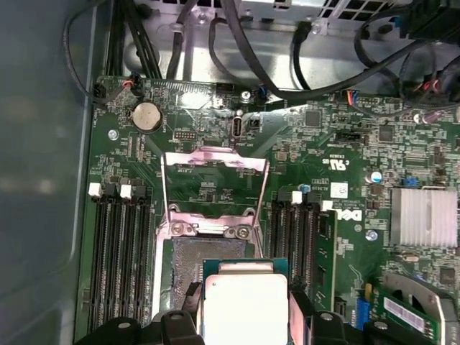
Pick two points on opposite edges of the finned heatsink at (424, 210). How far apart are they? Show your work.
True span ≈ 4.0 cm
Endpoints: (423, 245), (425, 190)
Span in the image = √((425 − 423)² + (245 − 190)²) = 55 px
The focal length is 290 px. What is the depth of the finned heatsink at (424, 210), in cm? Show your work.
Depth = focal length × true span ÷ span in the image = 290 × 4.0 ÷ 55 = 21.1 cm
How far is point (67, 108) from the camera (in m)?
0.177
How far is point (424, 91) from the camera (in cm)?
21.6
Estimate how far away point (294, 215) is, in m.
0.207
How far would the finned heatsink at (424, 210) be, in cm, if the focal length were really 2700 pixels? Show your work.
Depth = focal length × true span ÷ span in the image = 2700 × 4.0 ÷ 55 = 196.4 cm
